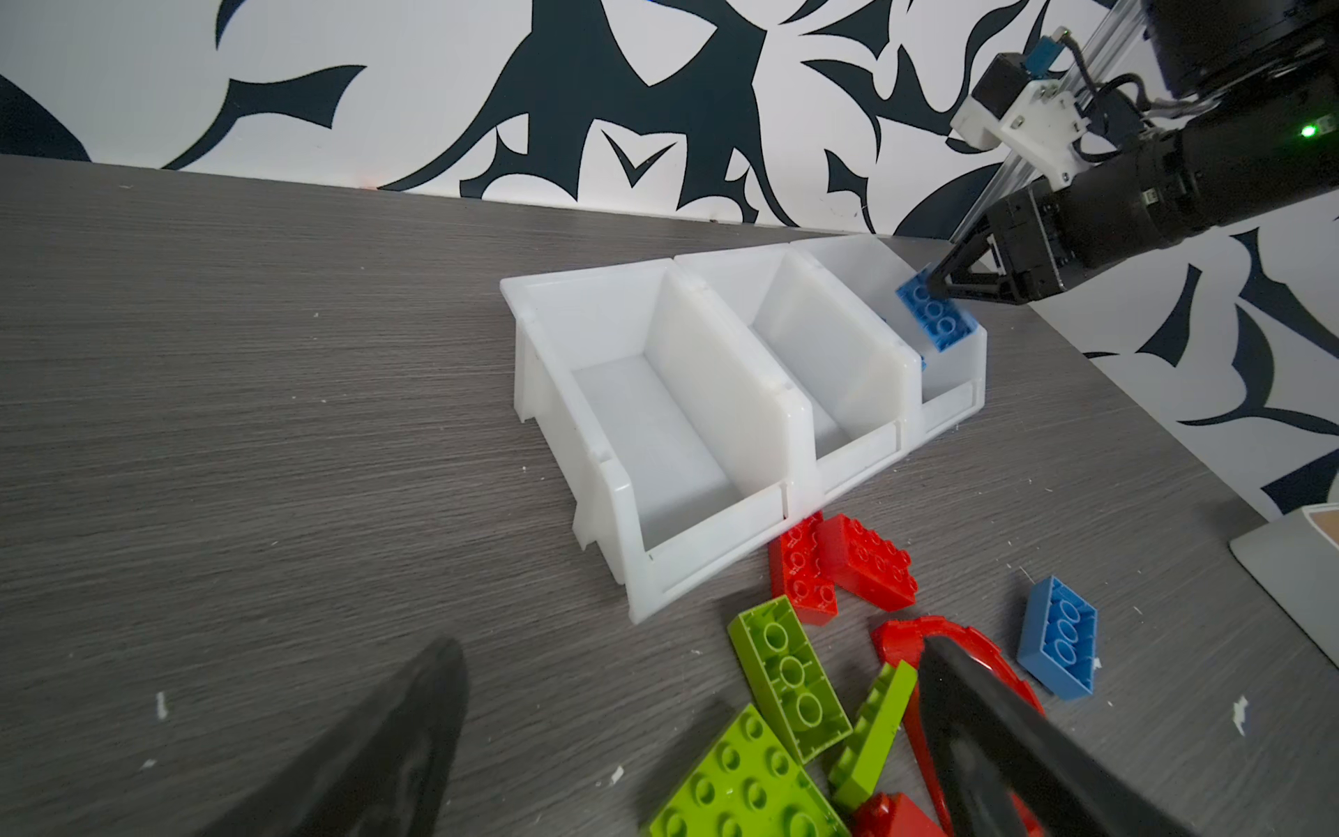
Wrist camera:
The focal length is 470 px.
Nudging the blue brick at pixel [1058, 637] so it sits nearer the image's vertical centre line means moving it which way, right or left?
Answer:
Left.
Which half of the frame is the worse place to drop a tool that must not touch the red arch at pixel [905, 637], right or left?
Answer:
Right.
